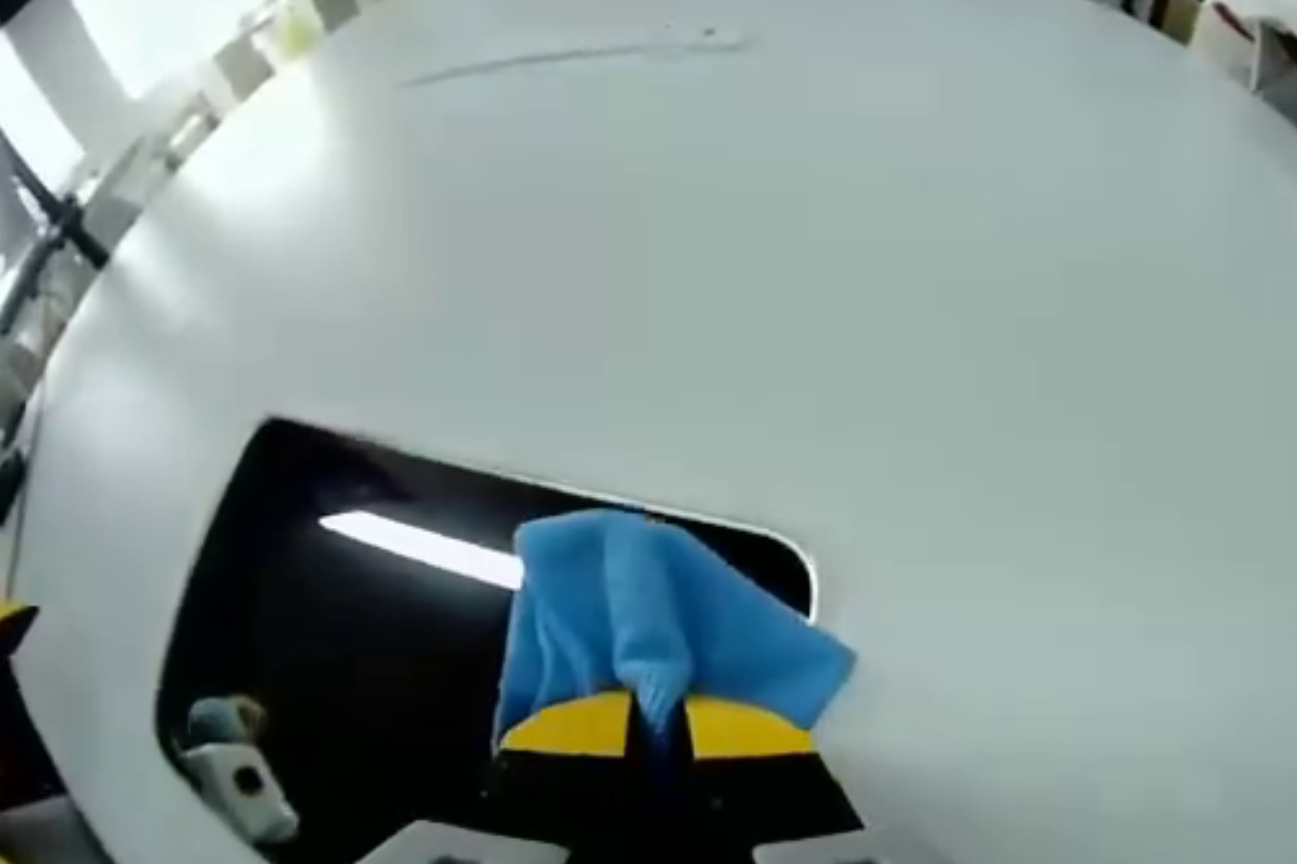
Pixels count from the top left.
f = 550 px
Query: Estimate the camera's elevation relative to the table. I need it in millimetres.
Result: About 147 millimeters
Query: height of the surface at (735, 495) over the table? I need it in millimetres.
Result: About 0 millimeters
